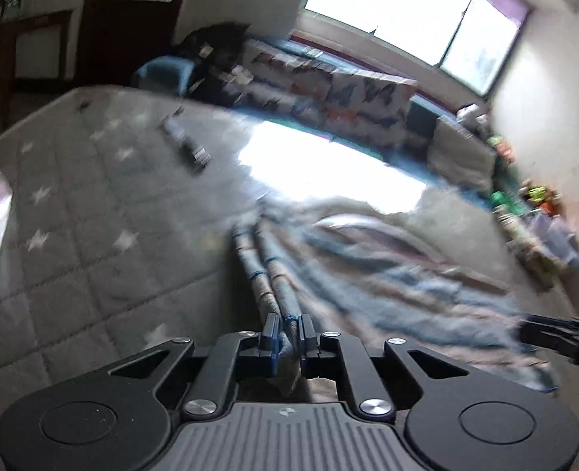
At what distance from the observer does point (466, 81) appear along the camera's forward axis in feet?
7.465

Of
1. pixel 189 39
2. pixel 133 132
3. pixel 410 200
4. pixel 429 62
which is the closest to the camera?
pixel 133 132

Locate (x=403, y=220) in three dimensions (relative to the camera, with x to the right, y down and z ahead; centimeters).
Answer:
(16.5, -2.2, 41.2)

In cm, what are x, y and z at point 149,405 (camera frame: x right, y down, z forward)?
(-3.3, 3.9, 5.5)

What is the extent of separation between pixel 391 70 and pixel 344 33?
1.635 feet

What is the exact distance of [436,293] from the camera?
30.5 cm

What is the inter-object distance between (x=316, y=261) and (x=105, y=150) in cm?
28.6

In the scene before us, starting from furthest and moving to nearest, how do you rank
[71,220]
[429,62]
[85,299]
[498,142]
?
[429,62] → [498,142] → [71,220] → [85,299]

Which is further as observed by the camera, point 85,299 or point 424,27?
point 424,27

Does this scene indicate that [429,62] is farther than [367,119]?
Yes

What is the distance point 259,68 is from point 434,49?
1.807 m

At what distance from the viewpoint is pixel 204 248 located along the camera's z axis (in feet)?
0.822

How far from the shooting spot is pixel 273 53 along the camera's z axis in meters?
1.542

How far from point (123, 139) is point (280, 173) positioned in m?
0.218

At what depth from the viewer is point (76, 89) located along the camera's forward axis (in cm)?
41.6

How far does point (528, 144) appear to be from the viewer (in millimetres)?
1792

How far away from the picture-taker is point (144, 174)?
0.297 metres

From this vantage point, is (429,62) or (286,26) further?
(429,62)

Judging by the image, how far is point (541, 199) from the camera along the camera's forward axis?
1528 millimetres

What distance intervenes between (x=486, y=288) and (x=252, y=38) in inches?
72.61

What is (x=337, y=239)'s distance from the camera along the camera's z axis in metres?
0.315

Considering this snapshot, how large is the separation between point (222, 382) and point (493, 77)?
3.401 meters

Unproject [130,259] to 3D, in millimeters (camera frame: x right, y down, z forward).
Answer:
(-127, 18, 214)
